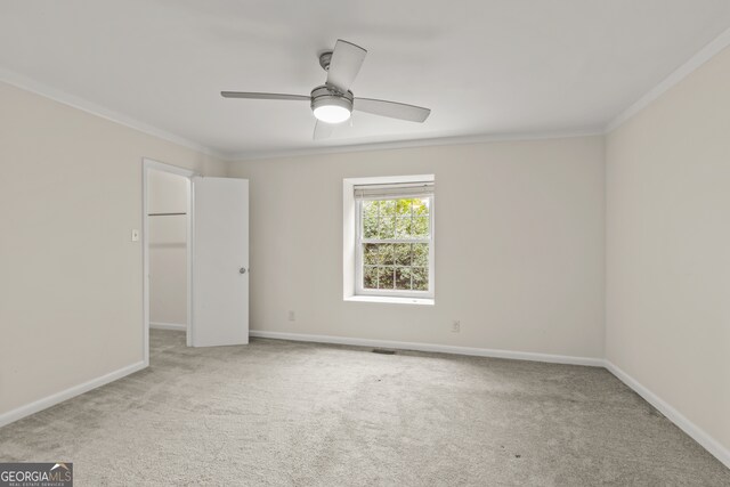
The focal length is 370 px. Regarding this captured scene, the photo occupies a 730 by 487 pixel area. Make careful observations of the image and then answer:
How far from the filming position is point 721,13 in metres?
1.82

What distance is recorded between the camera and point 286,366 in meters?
3.64

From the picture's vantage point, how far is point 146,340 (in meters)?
3.62

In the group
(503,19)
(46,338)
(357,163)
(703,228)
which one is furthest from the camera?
(357,163)

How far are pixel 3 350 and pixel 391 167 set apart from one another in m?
3.62

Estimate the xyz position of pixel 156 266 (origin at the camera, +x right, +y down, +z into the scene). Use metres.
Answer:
(-2.97, 0.33, 5.31)

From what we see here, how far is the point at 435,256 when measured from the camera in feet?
13.5

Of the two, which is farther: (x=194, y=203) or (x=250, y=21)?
(x=194, y=203)

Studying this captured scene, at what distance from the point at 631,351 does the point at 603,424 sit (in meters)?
0.94

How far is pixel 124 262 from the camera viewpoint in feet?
11.1

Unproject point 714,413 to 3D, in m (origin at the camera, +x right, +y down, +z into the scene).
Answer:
(2.02, 0.98, 2.15)

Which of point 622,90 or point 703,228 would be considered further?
point 622,90

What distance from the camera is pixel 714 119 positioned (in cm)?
217

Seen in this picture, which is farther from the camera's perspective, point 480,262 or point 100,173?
point 480,262

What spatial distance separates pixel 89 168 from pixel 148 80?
1.01m

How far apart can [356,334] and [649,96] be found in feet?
11.5

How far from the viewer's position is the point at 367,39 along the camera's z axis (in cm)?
206

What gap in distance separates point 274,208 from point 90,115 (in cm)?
205

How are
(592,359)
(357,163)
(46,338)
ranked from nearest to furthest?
(46,338)
(592,359)
(357,163)

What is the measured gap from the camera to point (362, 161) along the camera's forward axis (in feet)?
14.4

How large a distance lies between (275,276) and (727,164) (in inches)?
164

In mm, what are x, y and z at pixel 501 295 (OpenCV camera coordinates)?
(1435, 552, 3914)

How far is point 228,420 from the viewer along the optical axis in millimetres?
2547
